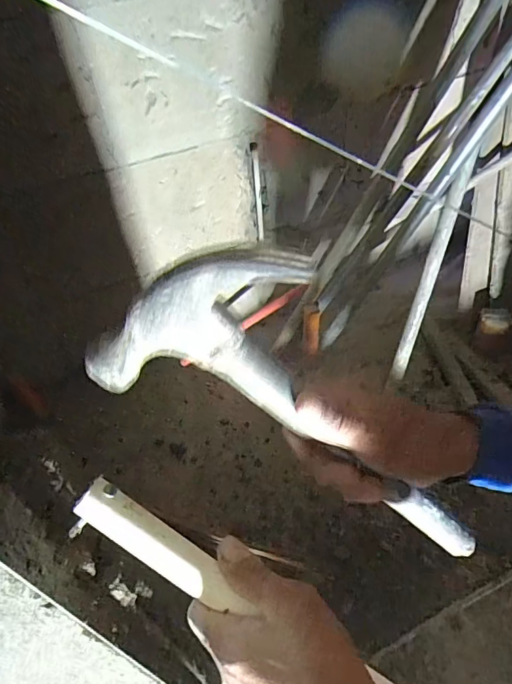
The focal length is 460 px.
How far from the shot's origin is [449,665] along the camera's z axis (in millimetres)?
1107

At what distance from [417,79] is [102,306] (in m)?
1.34

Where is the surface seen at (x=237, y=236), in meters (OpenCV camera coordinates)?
(-0.068, -0.380, 1.680)

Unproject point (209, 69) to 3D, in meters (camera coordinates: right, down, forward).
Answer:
(-0.130, -0.760, 1.296)

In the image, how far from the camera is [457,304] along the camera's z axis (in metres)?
1.69

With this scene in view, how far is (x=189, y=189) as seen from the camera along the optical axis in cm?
150.1

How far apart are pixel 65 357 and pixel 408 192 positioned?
1266mm

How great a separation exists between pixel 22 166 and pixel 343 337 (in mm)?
1249

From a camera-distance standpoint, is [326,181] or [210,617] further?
[326,181]

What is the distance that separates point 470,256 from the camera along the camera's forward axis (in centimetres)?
163.0

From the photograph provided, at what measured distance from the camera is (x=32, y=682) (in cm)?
33.0

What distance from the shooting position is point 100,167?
4.441 ft

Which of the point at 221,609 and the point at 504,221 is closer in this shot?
the point at 221,609

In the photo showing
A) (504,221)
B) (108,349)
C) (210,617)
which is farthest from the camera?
(504,221)

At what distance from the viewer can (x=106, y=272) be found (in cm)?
157.2

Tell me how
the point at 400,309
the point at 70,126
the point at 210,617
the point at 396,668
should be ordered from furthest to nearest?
the point at 400,309 → the point at 70,126 → the point at 396,668 → the point at 210,617

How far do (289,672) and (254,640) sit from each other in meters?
0.03

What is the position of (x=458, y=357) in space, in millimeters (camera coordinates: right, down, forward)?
(743, 58, 1699)

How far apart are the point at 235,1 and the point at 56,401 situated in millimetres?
1358

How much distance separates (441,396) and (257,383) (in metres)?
1.62

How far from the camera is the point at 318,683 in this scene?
25.5cm

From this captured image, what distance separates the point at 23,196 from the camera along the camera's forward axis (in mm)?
1309

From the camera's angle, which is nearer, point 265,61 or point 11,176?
point 11,176
